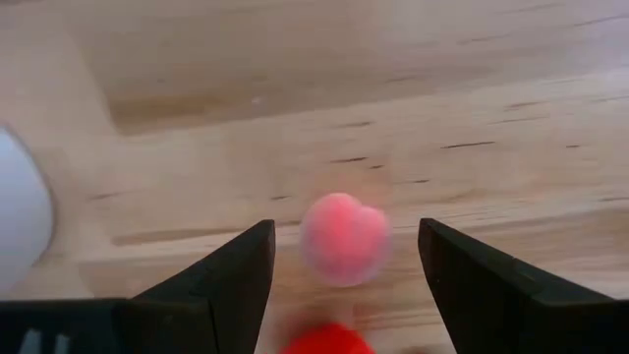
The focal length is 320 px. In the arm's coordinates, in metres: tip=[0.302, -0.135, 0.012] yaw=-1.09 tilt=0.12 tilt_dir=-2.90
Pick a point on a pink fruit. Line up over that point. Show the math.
Pink fruit: at (343, 237)
Spot straight below the gripper: (348, 203)
Offset right in the picture ≈ -0.001 m
Offset up in the picture ≈ -0.013 m
Picture right, in the arm's axes = (cos(yaw), sin(yaw)) = (cos(-1.09), sin(-1.09)) = (0.462, -0.887)
Picture up, in the arm's axes = (-sin(yaw), cos(yaw)) = (0.887, 0.462)
Move = offset right · picture right + offset up · picture up = -0.001 · (0.462, -0.887) + (-0.013) · (0.887, 0.462) = (-0.012, -0.005) m
New position = tip + move = (0.302, -0.135) + (-0.012, -0.005) = (0.290, -0.140) m
Length of the move = √((-0.012)² + (-0.005)²) = 0.013 m
Lined up to begin with (within 0.02 m)? 0.013 < 0.02, so yes
